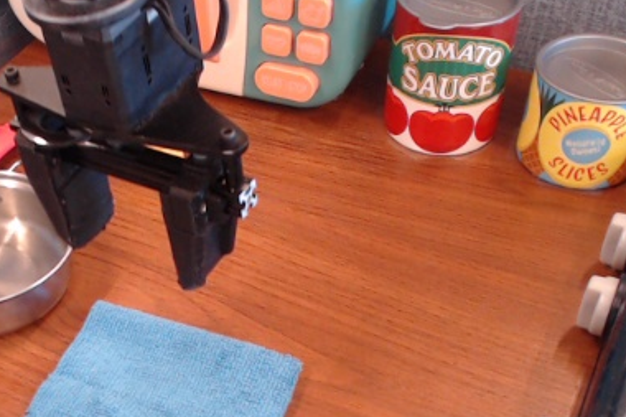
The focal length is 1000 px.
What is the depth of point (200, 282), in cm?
35.6
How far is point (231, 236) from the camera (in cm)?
36.4
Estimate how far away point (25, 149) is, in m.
0.356
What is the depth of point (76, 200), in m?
0.378
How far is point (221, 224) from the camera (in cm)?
36.1
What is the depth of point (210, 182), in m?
0.327
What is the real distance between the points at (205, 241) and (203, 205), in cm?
1.5
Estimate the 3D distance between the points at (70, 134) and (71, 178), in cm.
2.2
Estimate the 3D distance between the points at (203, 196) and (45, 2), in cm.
7.7
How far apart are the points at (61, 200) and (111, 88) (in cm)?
6.9
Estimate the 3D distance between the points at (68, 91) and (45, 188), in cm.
5.1
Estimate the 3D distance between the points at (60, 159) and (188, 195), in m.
0.061
